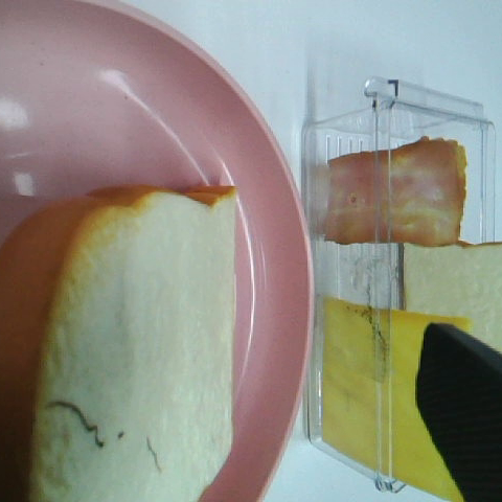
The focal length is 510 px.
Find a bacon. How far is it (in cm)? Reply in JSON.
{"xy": [421, 208], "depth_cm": 21.7}
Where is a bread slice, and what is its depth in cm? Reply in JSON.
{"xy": [500, 284], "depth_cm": 30.2}
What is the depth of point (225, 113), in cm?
19.4
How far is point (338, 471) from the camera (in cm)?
30.3
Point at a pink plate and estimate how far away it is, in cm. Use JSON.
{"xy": [26, 104], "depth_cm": 16.0}
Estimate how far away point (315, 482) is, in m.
0.287
